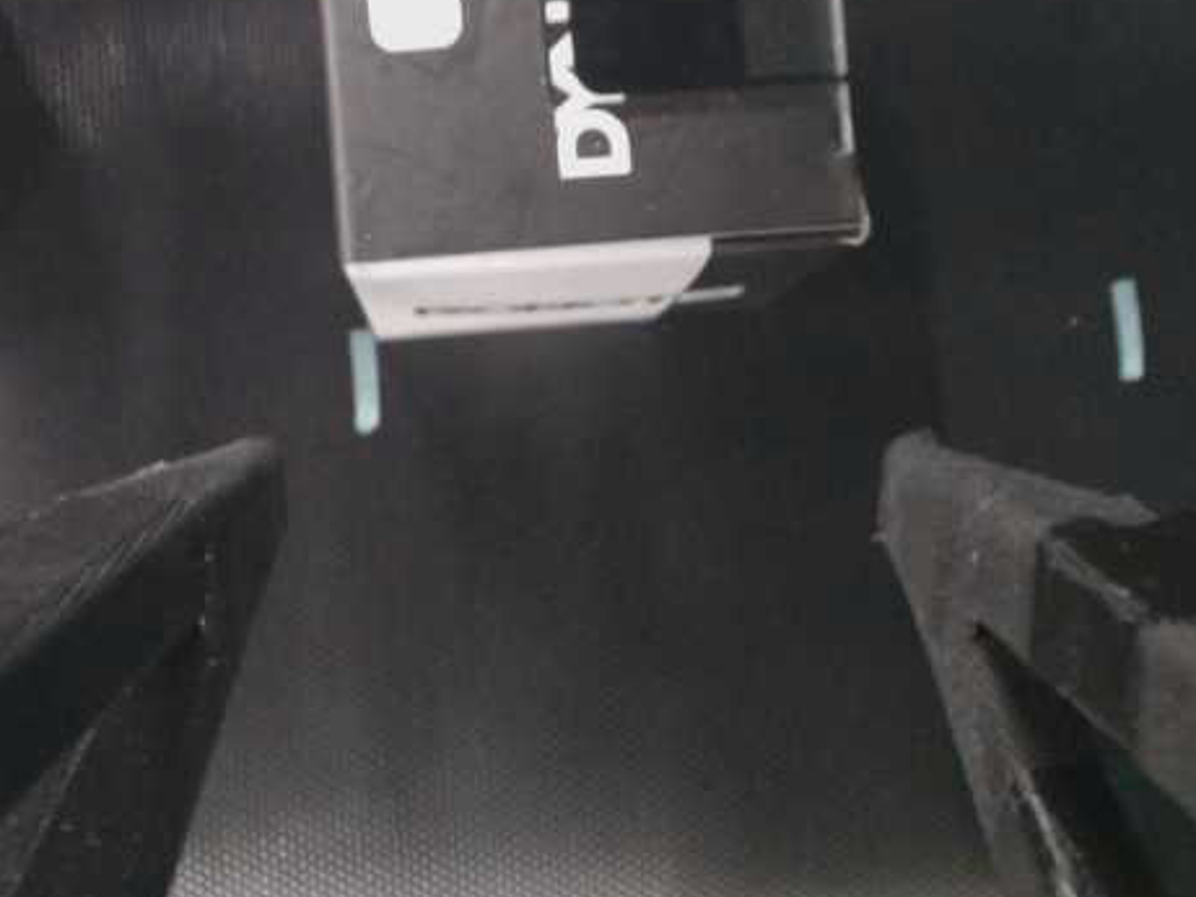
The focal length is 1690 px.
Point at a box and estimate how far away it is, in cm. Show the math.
Location: (592, 120)
Edges: (331, 70), (841, 28)
Size in the image = √((841 - 331)² + (70 - 28)²) = 512 px
Physical size ≈ 4.9 cm
Distance = focal length × physical size / size in the image = 1690 × 4.9 / 512 = 16.2 cm
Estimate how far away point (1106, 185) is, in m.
0.220
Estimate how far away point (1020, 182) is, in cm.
21.9
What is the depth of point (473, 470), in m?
0.213
